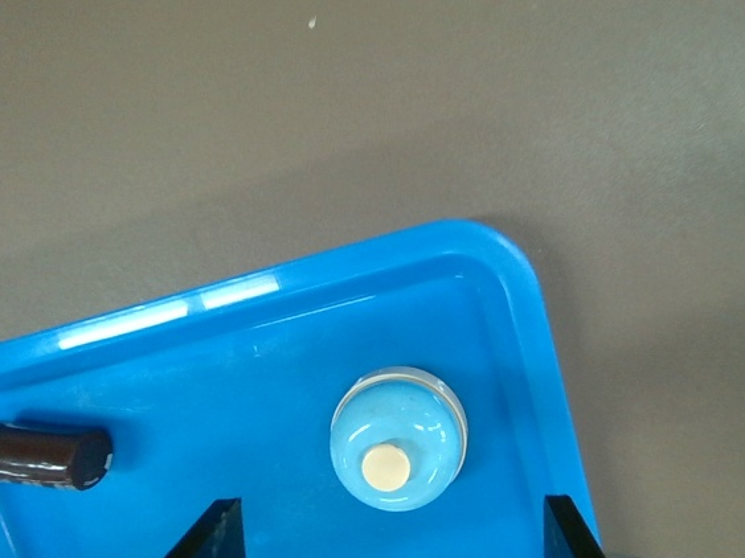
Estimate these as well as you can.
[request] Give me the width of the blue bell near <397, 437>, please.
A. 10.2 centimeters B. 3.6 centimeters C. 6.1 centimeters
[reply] C
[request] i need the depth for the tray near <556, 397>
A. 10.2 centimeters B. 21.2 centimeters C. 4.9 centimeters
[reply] B
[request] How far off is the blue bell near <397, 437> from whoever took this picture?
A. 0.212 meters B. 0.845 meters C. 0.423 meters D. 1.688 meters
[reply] A
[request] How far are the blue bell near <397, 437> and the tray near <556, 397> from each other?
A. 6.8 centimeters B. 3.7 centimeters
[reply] A
